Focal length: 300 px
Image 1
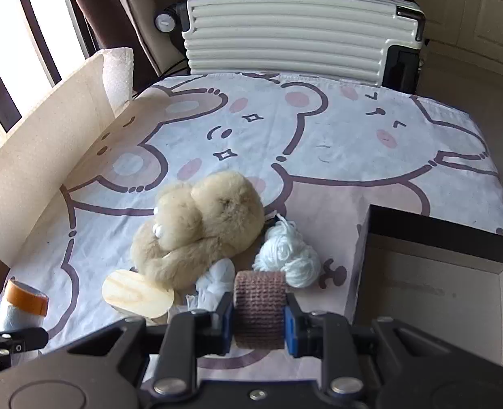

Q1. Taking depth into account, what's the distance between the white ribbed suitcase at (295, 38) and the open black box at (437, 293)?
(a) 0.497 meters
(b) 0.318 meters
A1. a

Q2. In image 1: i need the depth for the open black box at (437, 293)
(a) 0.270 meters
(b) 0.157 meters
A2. a

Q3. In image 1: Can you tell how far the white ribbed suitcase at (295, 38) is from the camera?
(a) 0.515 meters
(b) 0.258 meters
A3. a

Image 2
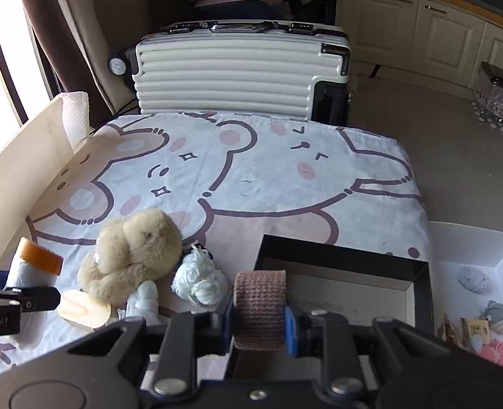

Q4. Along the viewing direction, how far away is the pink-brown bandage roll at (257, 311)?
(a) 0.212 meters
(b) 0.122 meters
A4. b

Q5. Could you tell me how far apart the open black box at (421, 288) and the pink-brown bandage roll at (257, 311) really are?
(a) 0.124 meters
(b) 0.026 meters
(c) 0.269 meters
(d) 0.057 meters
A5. c

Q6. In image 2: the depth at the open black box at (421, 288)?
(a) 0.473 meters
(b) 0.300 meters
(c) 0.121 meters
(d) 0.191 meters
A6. b

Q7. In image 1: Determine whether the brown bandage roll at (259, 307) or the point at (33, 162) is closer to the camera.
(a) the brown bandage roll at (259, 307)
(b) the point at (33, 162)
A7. a

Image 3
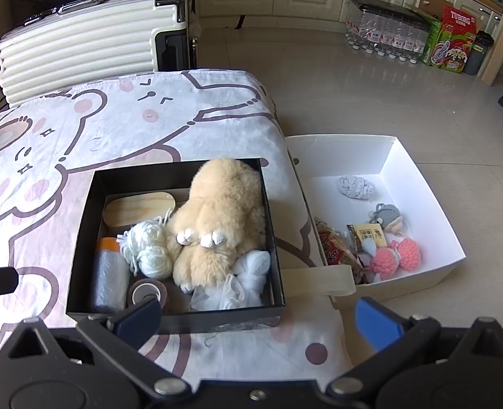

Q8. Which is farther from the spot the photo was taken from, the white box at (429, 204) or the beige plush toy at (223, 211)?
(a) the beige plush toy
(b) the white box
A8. b

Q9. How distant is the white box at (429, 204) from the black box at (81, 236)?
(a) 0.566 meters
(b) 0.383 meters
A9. a

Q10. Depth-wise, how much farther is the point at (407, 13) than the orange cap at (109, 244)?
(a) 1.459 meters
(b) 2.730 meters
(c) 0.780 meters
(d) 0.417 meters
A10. c

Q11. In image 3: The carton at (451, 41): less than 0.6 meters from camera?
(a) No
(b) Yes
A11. a

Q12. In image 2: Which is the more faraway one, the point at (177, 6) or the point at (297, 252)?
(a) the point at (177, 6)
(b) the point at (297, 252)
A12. a

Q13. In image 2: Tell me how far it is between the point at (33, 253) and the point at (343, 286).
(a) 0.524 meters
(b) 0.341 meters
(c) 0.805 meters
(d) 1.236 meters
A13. b

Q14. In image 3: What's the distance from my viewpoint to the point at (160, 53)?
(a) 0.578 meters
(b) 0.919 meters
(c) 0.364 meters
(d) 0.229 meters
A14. a

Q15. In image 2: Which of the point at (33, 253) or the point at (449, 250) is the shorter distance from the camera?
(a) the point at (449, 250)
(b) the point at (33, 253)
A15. b

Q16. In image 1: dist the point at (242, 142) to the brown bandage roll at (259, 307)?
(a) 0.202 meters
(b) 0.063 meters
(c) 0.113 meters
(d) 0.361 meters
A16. d

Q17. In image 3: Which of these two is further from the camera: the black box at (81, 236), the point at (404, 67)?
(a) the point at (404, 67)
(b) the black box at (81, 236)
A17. a

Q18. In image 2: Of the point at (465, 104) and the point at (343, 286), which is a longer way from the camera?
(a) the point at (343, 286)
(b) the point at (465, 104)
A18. b

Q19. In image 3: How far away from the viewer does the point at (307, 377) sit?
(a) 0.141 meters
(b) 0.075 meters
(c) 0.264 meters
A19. c

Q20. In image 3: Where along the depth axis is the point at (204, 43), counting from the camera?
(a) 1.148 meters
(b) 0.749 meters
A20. a

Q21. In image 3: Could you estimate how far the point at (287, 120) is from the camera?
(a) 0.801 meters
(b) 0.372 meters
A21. a

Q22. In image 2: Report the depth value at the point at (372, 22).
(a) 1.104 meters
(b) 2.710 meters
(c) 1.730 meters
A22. a

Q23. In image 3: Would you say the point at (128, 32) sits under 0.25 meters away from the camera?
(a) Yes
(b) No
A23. b

